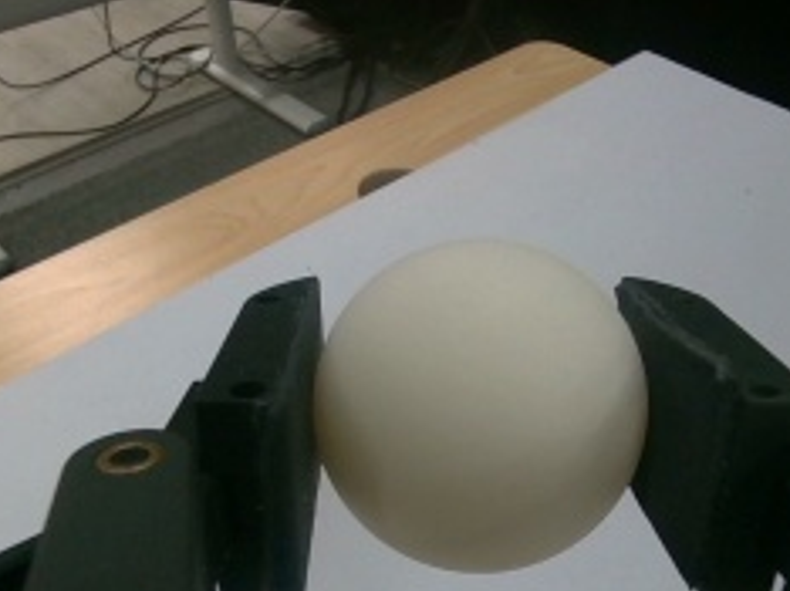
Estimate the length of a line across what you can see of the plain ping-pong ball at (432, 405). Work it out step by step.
Actual size ≈ 4.4 cm
Edge pixels: (315, 405), (643, 405)
Size in pixels = 643 - 315 = 328 px
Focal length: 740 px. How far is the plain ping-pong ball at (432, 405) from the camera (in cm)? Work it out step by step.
Depth = focal length · actual size / size in pixels = 740 · 4.4 / 328 = 9.9 cm
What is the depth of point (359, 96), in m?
1.967
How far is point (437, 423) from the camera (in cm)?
9.1
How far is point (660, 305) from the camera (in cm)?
10.2
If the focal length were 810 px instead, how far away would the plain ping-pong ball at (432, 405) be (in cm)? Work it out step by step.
Depth = focal length · actual size / size in pixels = 810 · 4.4 / 328 = 10.9 cm
